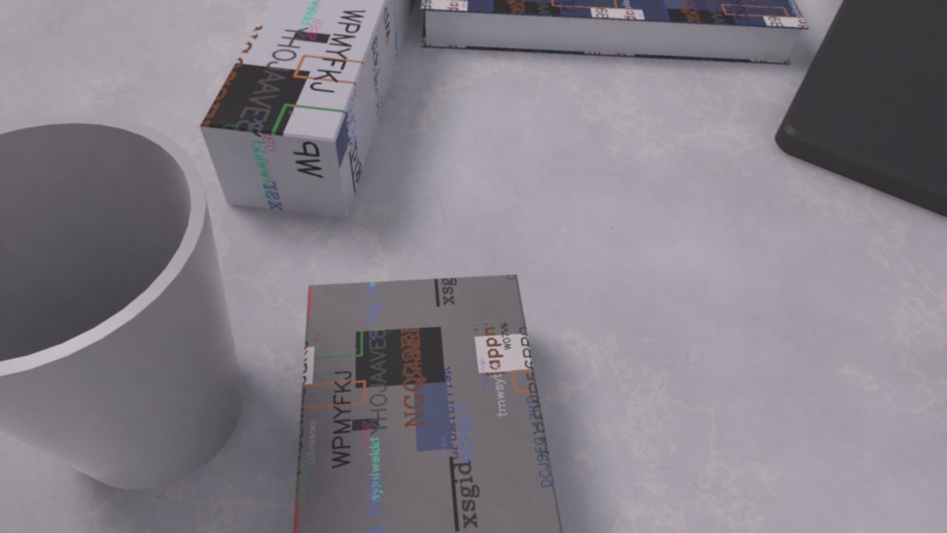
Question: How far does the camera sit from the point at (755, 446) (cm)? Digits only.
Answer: 20.1

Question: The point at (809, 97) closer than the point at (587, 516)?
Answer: No.

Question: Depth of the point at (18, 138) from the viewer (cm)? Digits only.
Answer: 15.2

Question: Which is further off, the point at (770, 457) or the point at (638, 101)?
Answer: point at (638, 101)

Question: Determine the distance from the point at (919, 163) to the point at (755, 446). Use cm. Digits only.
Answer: 15.1

